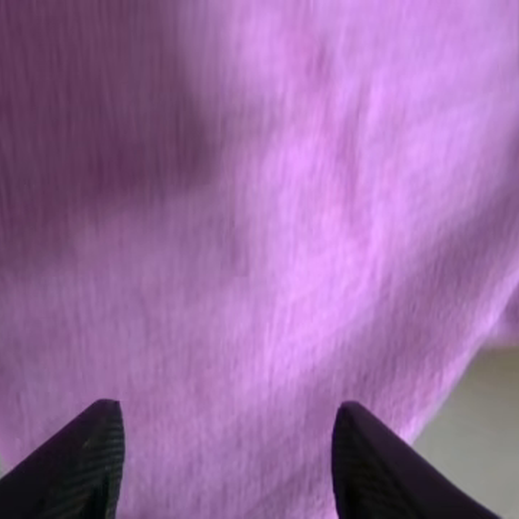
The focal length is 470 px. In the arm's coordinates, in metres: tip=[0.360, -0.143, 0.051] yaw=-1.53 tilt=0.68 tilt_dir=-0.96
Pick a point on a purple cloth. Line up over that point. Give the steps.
Purple cloth: pixel (206, 195)
Going straight down, the gripper lands at: (110, 349)
Gap right in the image ≈ 0.034 m
Gap up in the image ≈ 0.049 m
Image right, in the arm's axes = (cos(yaw), sin(yaw)) = (cos(-1.53), sin(-1.53)) = (0.041, -0.999)
Image up, in the arm's axes = (-sin(yaw), cos(yaw)) = (0.999, 0.041)
Move = gap right × image right + gap up × image up = 0.034 × (0.041, -0.999) + 0.049 × (0.999, 0.041) = (0.050, -0.032) m
New position = tip + move = (0.360, -0.143) + (0.050, -0.032) = (0.410, -0.175) m
Length of the move = √(0.050² + (-0.032)²) = 0.059 m
Lined up already (within 0.02 m)? 0.059 ≥ 0.02, so no
